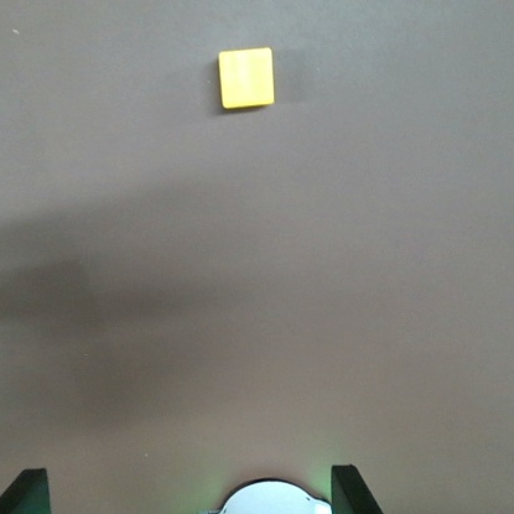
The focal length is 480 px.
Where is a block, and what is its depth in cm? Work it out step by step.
Pixel: (244, 77)
Edge pixels: (220, 81), (273, 76)
Size in the image = √((273 - 220)² + (81 - 76)²) = 53 px
True size ≈ 5.2 cm
Depth = focal length · true size / size in the image = 480 · 5.2 / 53 = 47.1 cm
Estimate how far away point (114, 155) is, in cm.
52.4
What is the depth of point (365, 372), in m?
0.63
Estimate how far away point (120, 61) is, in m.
0.49
